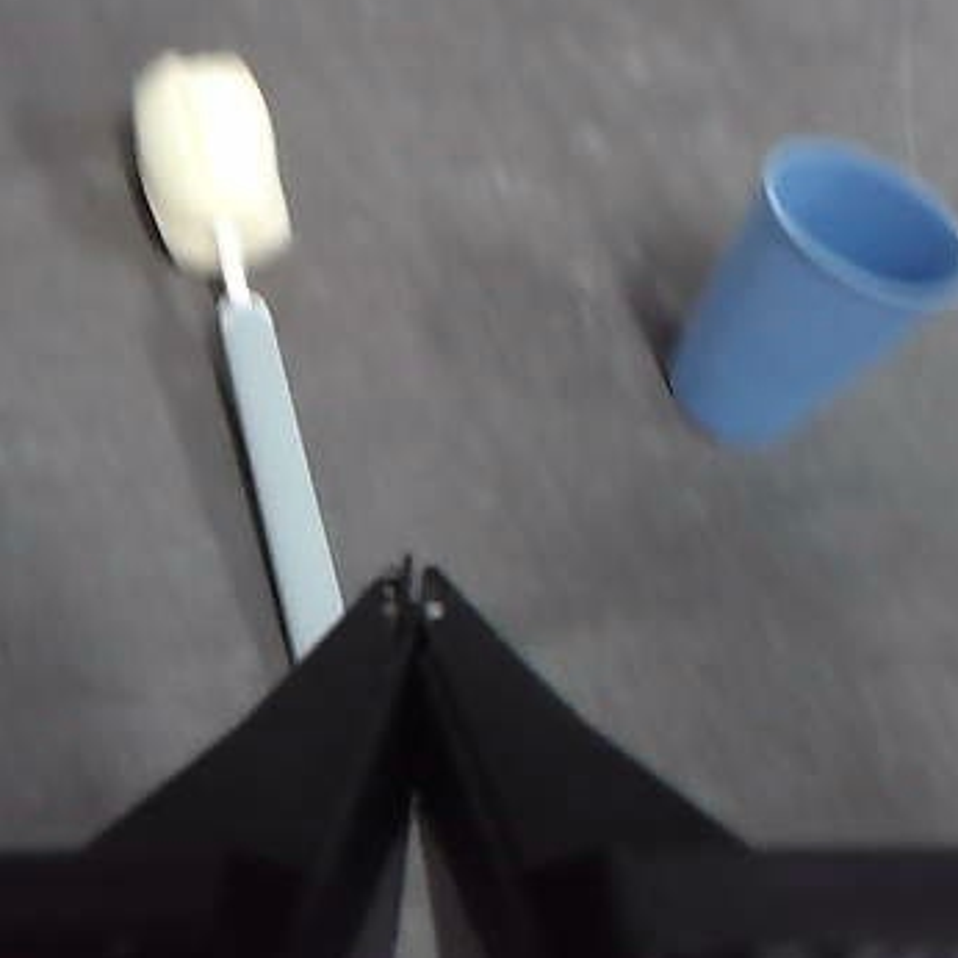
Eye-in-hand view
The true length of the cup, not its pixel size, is 121 mm.
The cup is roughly 71 mm across.
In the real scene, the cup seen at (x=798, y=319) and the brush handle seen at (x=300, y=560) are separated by 198 mm, point to point.
